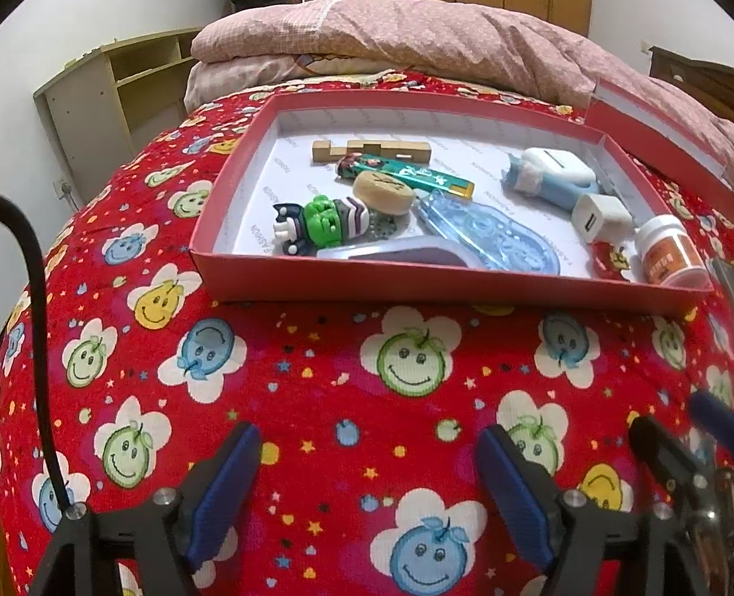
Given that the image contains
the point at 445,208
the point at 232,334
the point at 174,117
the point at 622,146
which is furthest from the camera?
the point at 174,117

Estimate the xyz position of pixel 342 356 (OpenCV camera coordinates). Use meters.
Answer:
(-0.009, 0.023, 0.131)

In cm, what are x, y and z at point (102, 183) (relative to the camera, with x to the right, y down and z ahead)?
(-105.2, -50.1, 99.9)

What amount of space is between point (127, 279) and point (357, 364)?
13.7 centimetres

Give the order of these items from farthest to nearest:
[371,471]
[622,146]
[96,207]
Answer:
[622,146] → [96,207] → [371,471]

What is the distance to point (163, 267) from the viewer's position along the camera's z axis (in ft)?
0.521

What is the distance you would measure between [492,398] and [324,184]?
0.149 metres

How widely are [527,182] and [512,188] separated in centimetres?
1.6

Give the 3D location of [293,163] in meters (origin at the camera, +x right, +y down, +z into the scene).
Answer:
(-0.048, -0.090, 0.210)

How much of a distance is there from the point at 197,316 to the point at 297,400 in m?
0.064

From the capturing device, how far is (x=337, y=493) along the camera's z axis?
101 millimetres

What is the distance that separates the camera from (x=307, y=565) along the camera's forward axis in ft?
0.279

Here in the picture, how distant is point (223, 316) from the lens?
0.466ft

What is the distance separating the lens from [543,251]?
150mm

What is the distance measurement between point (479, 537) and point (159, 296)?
0.177m

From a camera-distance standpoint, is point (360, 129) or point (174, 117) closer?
point (360, 129)

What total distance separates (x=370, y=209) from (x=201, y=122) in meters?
0.349

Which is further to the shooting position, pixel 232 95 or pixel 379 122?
pixel 232 95

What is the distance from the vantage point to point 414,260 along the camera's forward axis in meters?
0.143

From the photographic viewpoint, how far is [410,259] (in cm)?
14.3

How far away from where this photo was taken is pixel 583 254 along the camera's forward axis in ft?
0.552

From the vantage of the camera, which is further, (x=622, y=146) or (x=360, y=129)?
(x=622, y=146)

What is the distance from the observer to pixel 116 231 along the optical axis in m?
0.178
